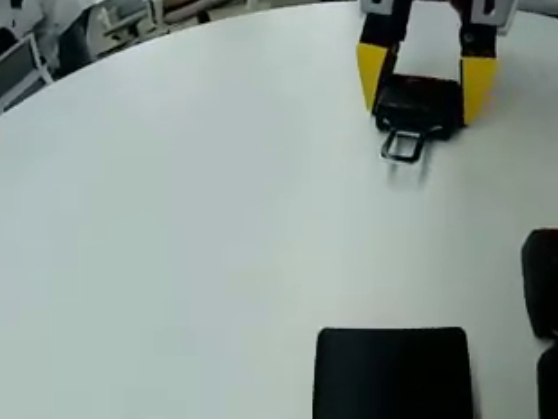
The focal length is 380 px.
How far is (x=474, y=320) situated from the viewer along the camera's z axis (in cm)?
13.5

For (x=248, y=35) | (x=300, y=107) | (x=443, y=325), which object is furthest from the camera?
(x=248, y=35)

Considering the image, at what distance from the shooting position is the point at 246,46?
1.394 feet

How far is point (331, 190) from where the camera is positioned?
207 mm

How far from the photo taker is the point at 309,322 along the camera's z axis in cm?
15.4

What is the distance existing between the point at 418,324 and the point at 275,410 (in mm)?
67

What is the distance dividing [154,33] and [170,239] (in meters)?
2.634

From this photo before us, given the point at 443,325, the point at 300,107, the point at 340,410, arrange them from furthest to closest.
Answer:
the point at 300,107
the point at 443,325
the point at 340,410

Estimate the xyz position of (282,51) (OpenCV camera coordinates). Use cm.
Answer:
(-0.5, -16.6, 38.1)

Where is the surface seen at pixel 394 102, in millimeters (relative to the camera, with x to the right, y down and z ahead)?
(66, -68, 223)

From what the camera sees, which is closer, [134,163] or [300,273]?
[300,273]

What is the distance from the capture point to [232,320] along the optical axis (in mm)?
164

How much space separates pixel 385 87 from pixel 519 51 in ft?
0.659

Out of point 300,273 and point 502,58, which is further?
point 502,58

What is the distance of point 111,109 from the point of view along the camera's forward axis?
0.397m

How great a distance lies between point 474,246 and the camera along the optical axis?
160mm

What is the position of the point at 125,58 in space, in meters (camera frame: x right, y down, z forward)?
(-0.266, -0.257, 0.573)

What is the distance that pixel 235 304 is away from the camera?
6.69 inches

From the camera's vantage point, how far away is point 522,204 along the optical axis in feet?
0.564

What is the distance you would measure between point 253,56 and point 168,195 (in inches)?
8.35

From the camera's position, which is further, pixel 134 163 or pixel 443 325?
pixel 134 163

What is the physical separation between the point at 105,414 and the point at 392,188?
183mm

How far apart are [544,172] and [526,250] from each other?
0.086 metres
